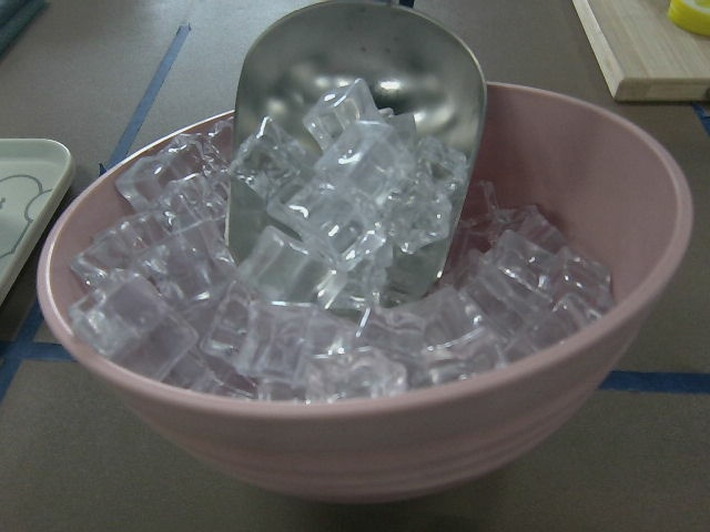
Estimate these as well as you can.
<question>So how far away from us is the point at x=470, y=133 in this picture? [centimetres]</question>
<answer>It's 20.7 centimetres away.</answer>
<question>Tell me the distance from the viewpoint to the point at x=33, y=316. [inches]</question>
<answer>Roughly 10.7 inches from the viewpoint.</answer>
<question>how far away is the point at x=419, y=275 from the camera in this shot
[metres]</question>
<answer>0.179 metres or so.</answer>
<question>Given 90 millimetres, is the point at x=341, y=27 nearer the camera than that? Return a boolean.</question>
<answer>False</answer>
